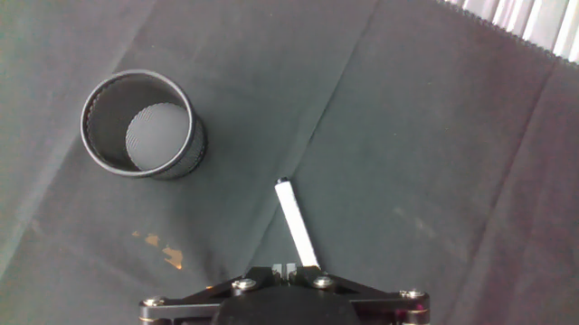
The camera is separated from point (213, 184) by 0.35 m.
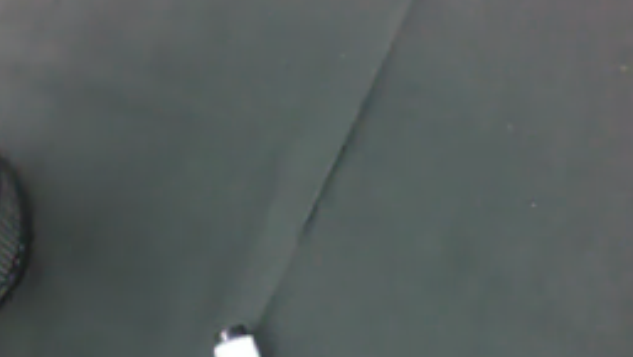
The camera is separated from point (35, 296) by 0.42 m.
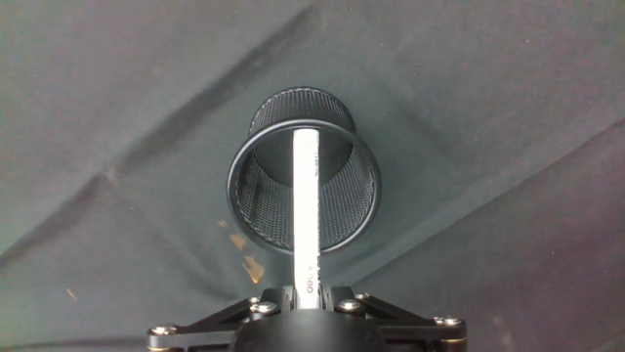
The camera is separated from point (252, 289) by 0.39 m.
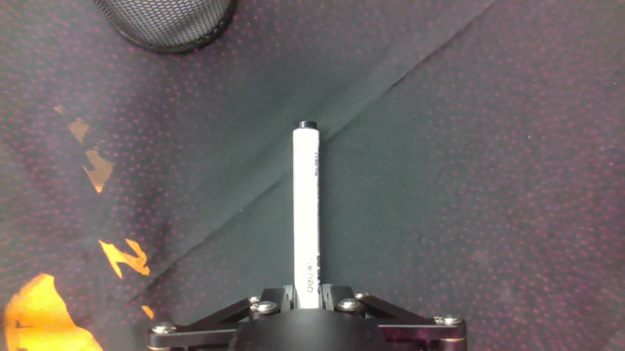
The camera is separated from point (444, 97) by 0.28 m.
